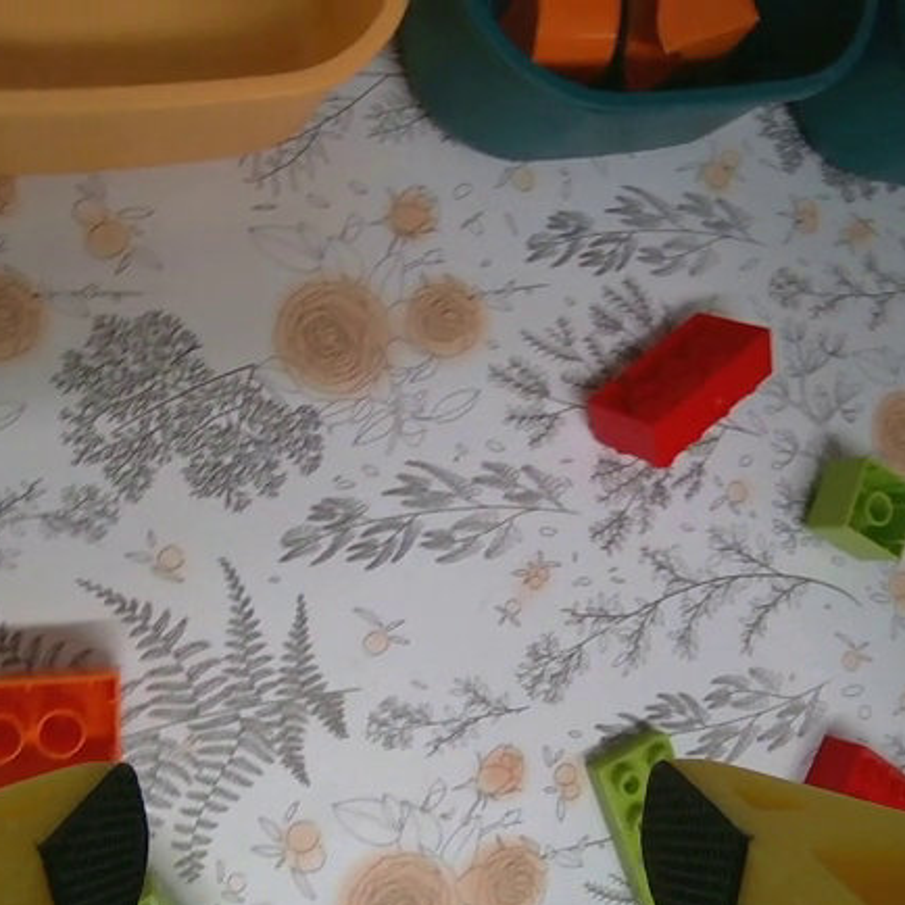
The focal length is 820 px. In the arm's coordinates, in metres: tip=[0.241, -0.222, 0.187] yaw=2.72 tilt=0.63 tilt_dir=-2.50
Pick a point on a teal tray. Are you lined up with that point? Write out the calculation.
Teal tray: pixel (484, 92)
Spot straight below the gripper: (207, 660)
Gap right in the image ~ 0.079 m
Gap up in the image ~ 0.177 m
Image right, in the arm's axes = (cos(yaw), sin(yaw)) = (cos(2.72), sin(2.72)) = (-0.912, 0.409)
Image up, in the arm's axes = (-sin(yaw), cos(yaw)) = (-0.409, -0.912)
Move = gap right * image right + gap up * image up = 0.079 * (-0.912, 0.409) + 0.177 * (-0.409, -0.912) = (-0.144, -0.129) m
Target = tip + move = (0.241, -0.222) + (-0.144, -0.129) = (0.097, -0.351) m
Distance to move = sqrt((-0.144)**2 + (-0.129)**2) = 0.193 m
Lined up (within 0.02 m)? 0.193 >= 0.02, so no
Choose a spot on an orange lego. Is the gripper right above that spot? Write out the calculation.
Orange lego: pixel (7, 730)
Spot straight below the gripper: (207, 660)
Gap right in the image ~ -0.057 m
Gap up in the image ~ -0.015 m
Image right, in the arm's axes = (cos(yaw), sin(yaw)) = (cos(2.72), sin(2.72)) = (-0.912, 0.409)
Image up, in the arm's axes = (-sin(yaw), cos(yaw)) = (-0.409, -0.912)
Move = gap right * image right + gap up * image up = -0.057 * (-0.912, 0.409) + (-0.015) * (-0.409, -0.912) = (0.058, -0.010) m
Target = tip + move = (0.241, -0.222) + (0.058, -0.010) = (0.299, -0.232) m
Distance to move = sqrt(0.058**2 + (-0.010)**2) = 0.059 m
Lined up (within 0.02 m)? 0.059 >= 0.02, so no
